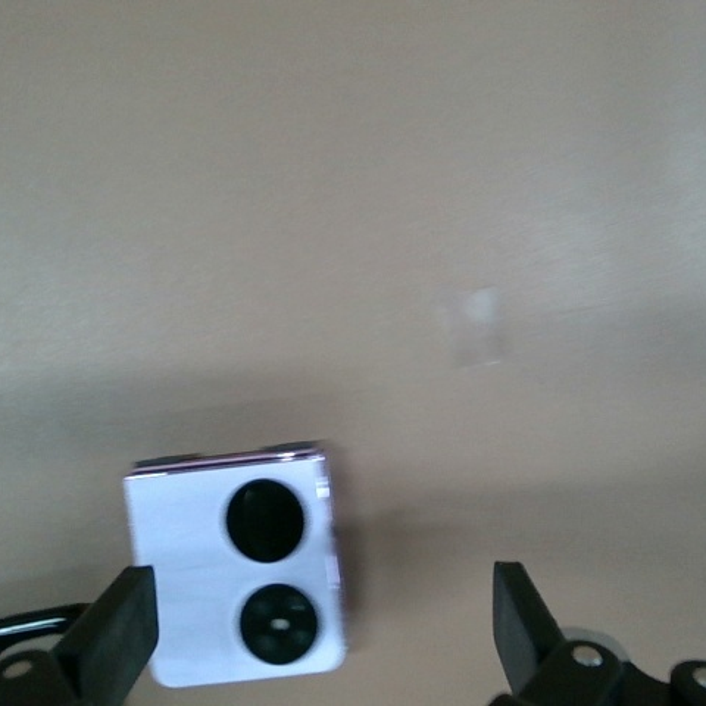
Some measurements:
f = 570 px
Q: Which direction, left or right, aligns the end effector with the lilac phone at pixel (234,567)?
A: left
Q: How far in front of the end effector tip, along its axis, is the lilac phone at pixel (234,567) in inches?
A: 1.9
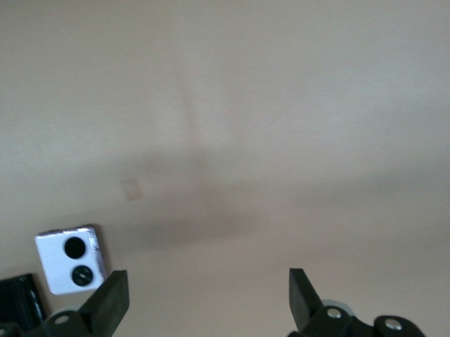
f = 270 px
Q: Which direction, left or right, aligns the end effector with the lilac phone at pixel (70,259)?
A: left
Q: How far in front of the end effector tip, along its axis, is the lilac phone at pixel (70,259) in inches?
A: 7.6
